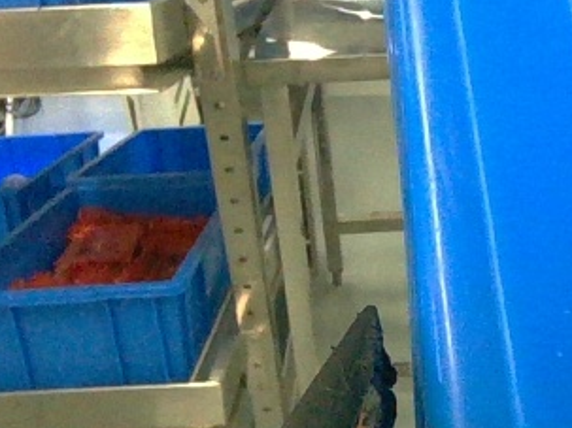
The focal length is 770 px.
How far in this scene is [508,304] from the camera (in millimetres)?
72

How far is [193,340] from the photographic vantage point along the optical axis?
4.006 ft

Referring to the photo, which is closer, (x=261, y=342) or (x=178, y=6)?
(x=178, y=6)

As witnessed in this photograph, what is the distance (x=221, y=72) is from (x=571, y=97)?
3.167ft

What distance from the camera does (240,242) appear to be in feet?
3.778

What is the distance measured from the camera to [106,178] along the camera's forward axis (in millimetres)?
1645

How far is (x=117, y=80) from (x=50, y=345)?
477 millimetres

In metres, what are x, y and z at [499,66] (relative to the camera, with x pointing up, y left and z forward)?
(0.016, -0.024, 0.081)

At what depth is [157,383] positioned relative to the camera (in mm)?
1219

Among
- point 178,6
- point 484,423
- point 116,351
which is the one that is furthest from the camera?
point 116,351

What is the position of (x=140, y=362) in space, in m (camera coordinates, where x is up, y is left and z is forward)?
(-0.222, 0.212, 1.218)

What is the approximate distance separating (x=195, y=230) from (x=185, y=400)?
405 mm

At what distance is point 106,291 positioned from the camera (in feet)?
3.839

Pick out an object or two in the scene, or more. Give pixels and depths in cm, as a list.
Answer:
- metal shelf rack (201, 53): 100.5 cm

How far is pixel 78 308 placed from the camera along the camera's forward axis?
1192 mm

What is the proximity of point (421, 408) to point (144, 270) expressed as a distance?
1.369 meters

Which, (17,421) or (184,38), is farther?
(17,421)

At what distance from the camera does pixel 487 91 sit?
8.1 centimetres
